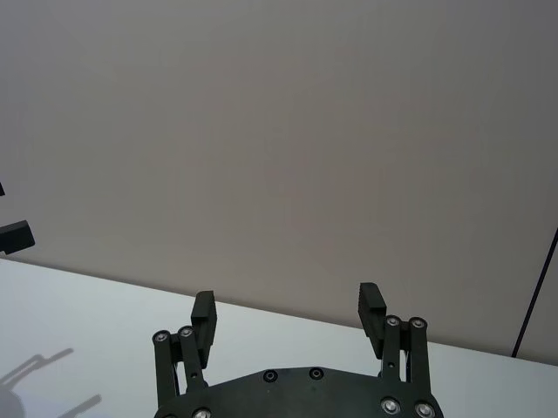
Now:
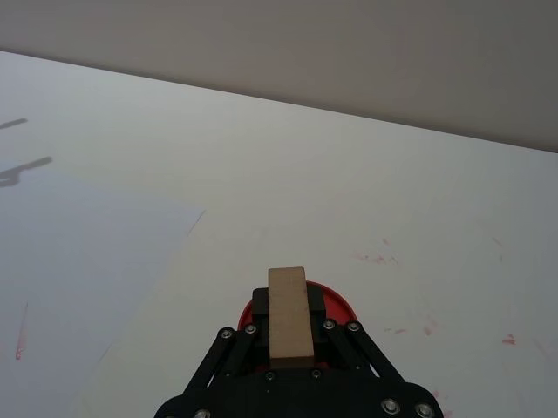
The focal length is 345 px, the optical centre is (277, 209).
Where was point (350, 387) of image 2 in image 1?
on the gripper
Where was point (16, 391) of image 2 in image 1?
out of view
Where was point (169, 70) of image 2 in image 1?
[189, 286]
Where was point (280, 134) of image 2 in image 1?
[290, 352]
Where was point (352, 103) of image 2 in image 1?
[344, 315]
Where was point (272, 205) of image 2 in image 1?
out of view
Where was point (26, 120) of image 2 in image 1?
[71, 349]
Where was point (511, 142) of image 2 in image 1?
[474, 346]
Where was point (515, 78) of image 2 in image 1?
[465, 304]
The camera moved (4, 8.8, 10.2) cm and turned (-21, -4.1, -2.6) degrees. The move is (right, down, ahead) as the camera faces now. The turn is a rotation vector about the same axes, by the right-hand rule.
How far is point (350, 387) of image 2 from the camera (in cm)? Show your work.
Same point in image 1: it moves with the camera, so can't triangulate
Depth by eye ~ 10.4 cm
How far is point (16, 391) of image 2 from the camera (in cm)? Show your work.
Same point in image 1: out of view, so can't triangulate
Depth by eye ~ 16.2 cm
